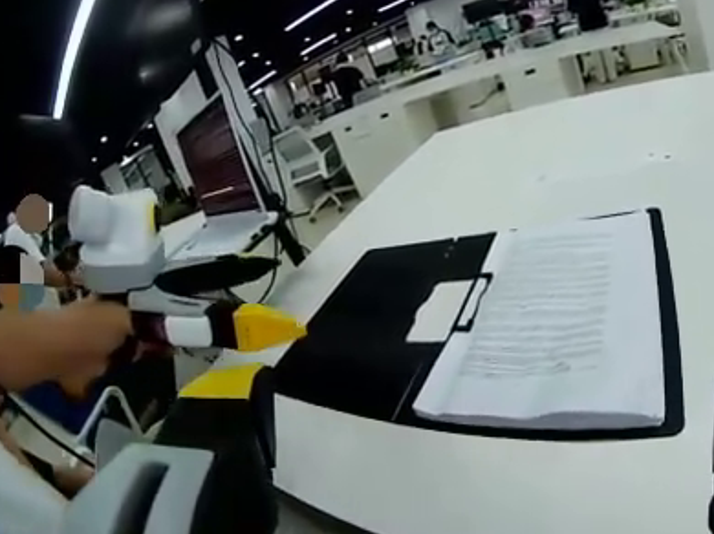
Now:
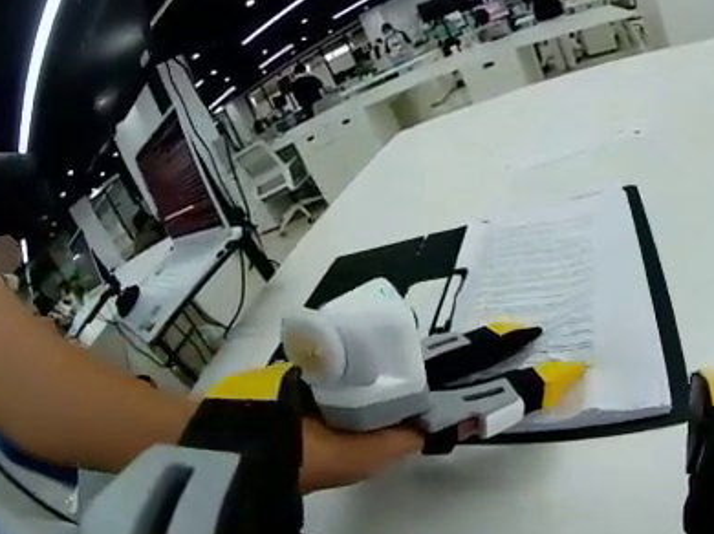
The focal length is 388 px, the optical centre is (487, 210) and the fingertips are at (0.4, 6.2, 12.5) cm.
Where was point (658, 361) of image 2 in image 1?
[658, 376]
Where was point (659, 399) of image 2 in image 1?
[654, 411]
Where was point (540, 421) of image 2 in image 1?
[547, 420]
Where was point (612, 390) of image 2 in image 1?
[614, 398]
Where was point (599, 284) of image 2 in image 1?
[613, 298]
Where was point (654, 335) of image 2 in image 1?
[658, 351]
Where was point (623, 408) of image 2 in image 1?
[624, 415]
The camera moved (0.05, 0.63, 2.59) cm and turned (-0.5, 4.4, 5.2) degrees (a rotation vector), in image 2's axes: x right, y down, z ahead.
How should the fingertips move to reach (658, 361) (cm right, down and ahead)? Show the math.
Same point in image 1: (658, 376)
Lens distortion: too large to triangulate
Depth ≈ 24.4 cm
Right of the camera ≈ 12.3 cm
Down from the camera ≈ 10.8 cm
From the fingertips = (right, down, depth) - fingertips = (12.3, 10.8, 24.4) - (0.4, 6.2, 12.5) = (11.9, 4.6, 11.9) cm
Between the fingers? no
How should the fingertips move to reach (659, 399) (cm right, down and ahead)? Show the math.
Same point in image 1: (654, 411)
Lens distortion: too large to triangulate
Depth ≈ 21.9 cm
Right of the camera ≈ 11.6 cm
Down from the camera ≈ 12.7 cm
From the fingertips = (right, down, depth) - fingertips = (11.6, 12.7, 21.9) - (0.4, 6.2, 12.5) = (11.2, 6.5, 9.4) cm
Between the fingers? no
